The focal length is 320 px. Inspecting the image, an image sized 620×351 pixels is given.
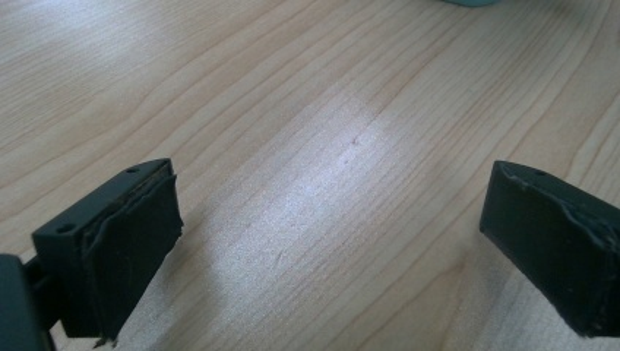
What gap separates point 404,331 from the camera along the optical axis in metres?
0.09

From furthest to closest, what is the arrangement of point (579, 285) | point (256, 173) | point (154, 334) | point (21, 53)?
1. point (21, 53)
2. point (256, 173)
3. point (154, 334)
4. point (579, 285)

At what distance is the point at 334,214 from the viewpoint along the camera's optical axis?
0.349 feet

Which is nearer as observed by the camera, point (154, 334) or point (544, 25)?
point (154, 334)

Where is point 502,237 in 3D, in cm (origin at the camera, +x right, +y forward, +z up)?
(5.2, 8.4, -1.7)

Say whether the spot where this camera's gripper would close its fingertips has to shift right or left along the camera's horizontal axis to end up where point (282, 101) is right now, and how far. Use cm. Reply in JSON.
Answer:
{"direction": "left", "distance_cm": 2.1}

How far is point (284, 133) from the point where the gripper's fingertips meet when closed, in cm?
3.1

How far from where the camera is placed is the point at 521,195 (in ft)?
0.25

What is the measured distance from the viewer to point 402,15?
153 mm

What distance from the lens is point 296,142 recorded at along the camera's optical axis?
0.12m

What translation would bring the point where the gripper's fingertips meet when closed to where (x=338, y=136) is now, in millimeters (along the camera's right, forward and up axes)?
(1, 8, 21)

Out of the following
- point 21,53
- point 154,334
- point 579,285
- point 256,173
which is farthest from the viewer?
point 21,53

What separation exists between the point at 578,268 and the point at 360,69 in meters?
0.10

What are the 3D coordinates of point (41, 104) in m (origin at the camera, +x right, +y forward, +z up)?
(-0.105, 0.123, 0.028)

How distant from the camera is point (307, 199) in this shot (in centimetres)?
10.9

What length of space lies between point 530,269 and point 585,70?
0.12 m

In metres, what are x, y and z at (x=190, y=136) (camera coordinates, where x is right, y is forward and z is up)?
(-0.044, 0.119, 0.014)

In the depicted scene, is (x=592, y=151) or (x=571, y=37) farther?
(x=571, y=37)

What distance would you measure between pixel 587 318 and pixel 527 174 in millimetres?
33

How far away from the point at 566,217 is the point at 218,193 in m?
0.10

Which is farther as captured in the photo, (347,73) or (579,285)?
(347,73)

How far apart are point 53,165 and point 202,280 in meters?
0.07

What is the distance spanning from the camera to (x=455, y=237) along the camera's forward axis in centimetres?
10.4

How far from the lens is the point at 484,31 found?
15.0 cm

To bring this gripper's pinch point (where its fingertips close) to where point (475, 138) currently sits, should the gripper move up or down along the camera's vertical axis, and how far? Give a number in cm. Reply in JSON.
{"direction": "up", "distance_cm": 2.1}

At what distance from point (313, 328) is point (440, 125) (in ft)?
0.29

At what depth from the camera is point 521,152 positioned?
0.12 metres
